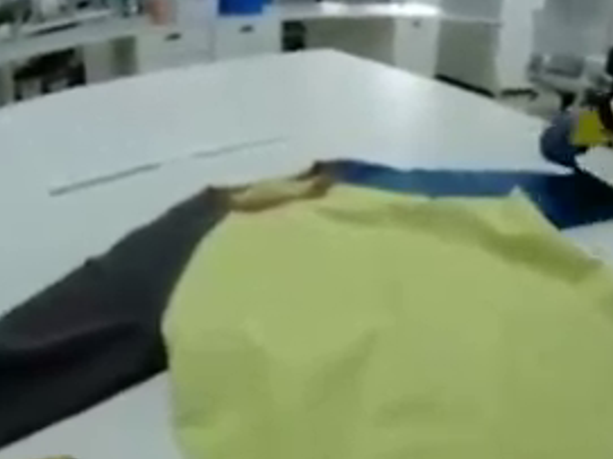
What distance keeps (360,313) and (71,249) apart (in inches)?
10.10

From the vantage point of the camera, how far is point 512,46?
3.578 meters

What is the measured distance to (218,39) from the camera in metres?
2.315

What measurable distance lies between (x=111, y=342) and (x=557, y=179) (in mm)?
485

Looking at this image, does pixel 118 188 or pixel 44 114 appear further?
pixel 44 114

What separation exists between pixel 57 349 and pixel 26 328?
1.70 inches

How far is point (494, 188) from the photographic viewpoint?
0.474 meters

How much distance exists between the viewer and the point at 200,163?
1.783ft

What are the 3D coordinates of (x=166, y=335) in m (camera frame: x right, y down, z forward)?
(-0.092, 0.067, 0.296)

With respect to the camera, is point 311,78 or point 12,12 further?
point 12,12

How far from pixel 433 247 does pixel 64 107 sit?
0.768m

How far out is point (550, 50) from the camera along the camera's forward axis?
314.4 centimetres

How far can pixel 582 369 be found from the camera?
256mm

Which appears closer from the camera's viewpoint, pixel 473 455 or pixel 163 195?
pixel 473 455

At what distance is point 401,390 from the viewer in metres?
0.255

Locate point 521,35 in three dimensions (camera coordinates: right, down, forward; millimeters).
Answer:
(1772, -1697, 3561)

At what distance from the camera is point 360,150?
57.6cm

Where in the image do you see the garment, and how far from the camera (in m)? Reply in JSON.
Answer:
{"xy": [383, 342], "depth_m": 0.290}
